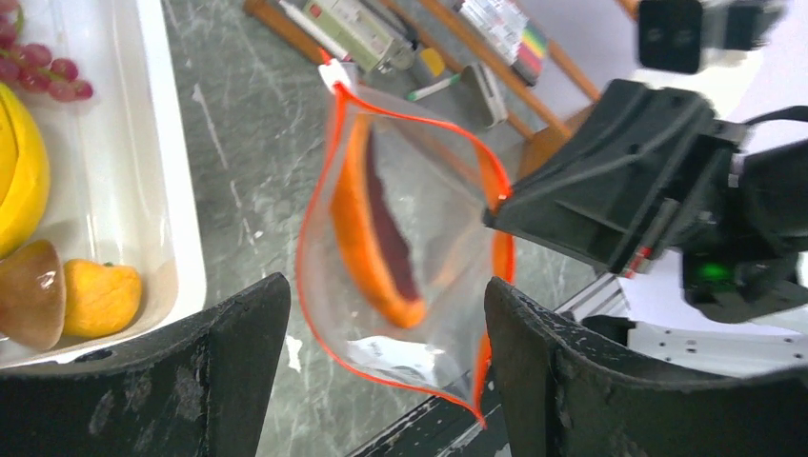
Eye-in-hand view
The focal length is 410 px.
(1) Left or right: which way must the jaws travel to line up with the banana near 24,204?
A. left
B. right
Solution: A.
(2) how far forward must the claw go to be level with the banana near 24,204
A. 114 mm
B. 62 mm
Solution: A.
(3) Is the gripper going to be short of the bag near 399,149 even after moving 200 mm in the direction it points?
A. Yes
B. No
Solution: B.
